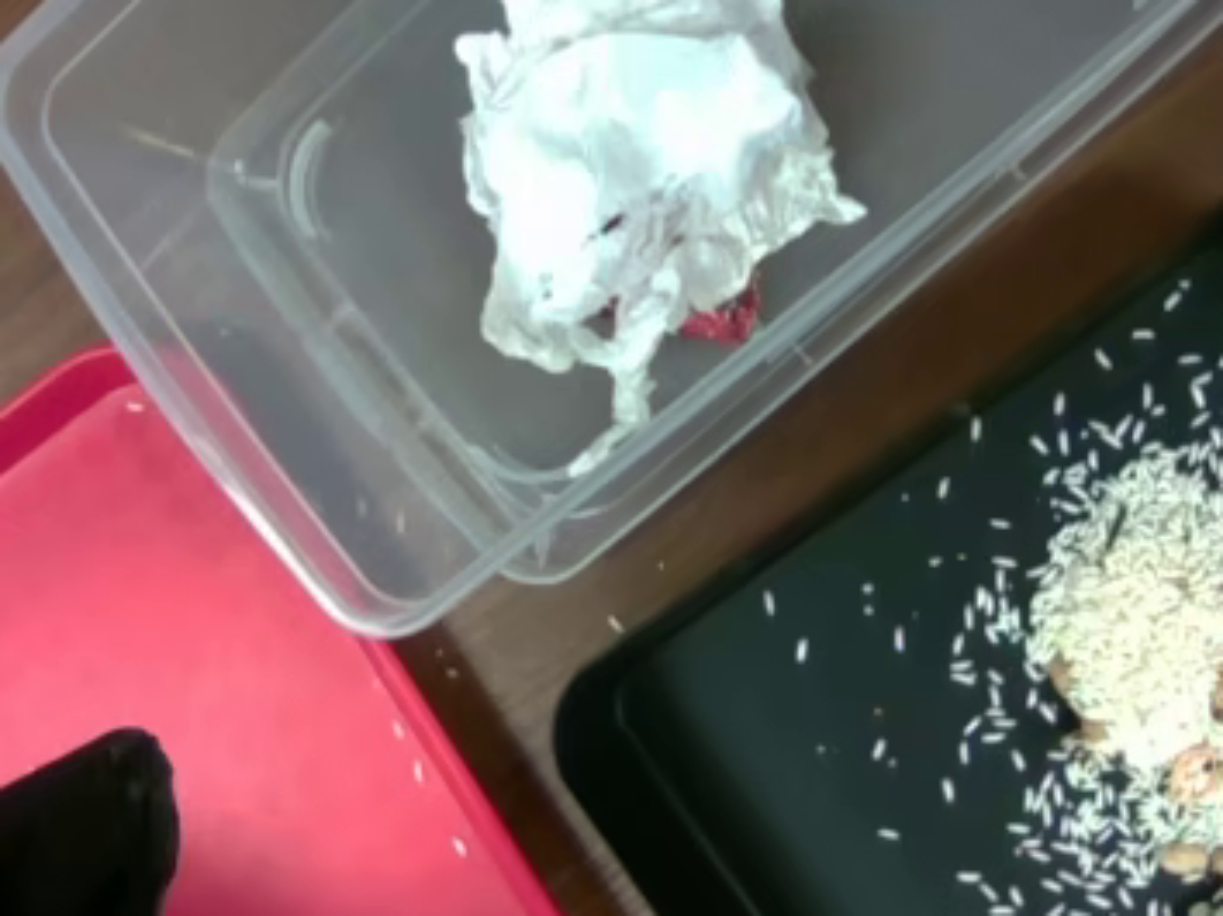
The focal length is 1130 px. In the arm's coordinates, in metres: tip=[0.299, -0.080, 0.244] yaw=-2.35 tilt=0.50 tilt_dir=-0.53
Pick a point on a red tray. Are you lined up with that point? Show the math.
Red tray: pixel (53, 599)
Going straight down, the gripper lands at: (822, 533)
Error right in the image ≈ -0.265 m
Error up in the image ≈ -0.029 m
Image right, in the arm's axes = (cos(yaw), sin(yaw)) = (cos(-2.35), sin(-2.35)) = (-0.703, -0.711)
Image up, in the arm's axes = (-sin(yaw), cos(yaw)) = (0.711, -0.703)
Move = error right × image right + error up × image up = -0.265 × (-0.703, -0.711) + (-0.029) × (0.711, -0.703) = (0.166, 0.209) m
Goal = tip + move = (0.299, -0.080) + (0.166, 0.209) = (0.465, 0.129) m
Length of the move = √(0.166² + 0.209²) = 0.267 m
Lined up (within 0.02 m)? 0.267 ≥ 0.02, so no
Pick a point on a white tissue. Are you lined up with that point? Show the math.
White tissue: pixel (644, 126)
Going straight down, the gripper lands at: (822, 533)
Error right in the image ≈ -0.048 m
Error up in the image ≈ 0.116 m
Image right, in the arm's axes = (cos(yaw), sin(yaw)) = (cos(-2.35), sin(-2.35)) = (-0.703, -0.711)
Image up, in the arm's axes = (-sin(yaw), cos(yaw)) = (0.711, -0.703)
Move = error right × image right + error up × image up = -0.048 × (-0.703, -0.711) + 0.116 × (0.711, -0.703) = (0.116, -0.047) m
Goal = tip + move = (0.299, -0.080) + (0.116, -0.047) = (0.415, -0.127) m
Length of the move = √(0.116² + (-0.047)²) = 0.125 m
Lined up (within 0.02 m)? 0.125 ≥ 0.02, so no
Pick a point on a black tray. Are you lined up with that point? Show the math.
Black tray: pixel (737, 796)
Going straight down, the gripper lands at: (822, 533)
Error right in the image ≈ -0.027 m
Error up in the image ≈ -0.083 m
Image right, in the arm's axes = (cos(yaw), sin(yaw)) = (cos(-2.35), sin(-2.35)) = (-0.703, -0.711)
Image up, in the arm's axes = (-sin(yaw), cos(yaw)) = (0.711, -0.703)
Move = error right × image right + error up × image up = -0.027 × (-0.703, -0.711) + (-0.083) × (0.711, -0.703) = (-0.040, 0.078) m
Goal = tip + move = (0.299, -0.080) + (-0.040, 0.078) = (0.259, -0.002) m
Length of the move = √((-0.040)² + 0.078²) = 0.088 m
Lined up (within 0.02 m)? 0.088 ≥ 0.02, so no
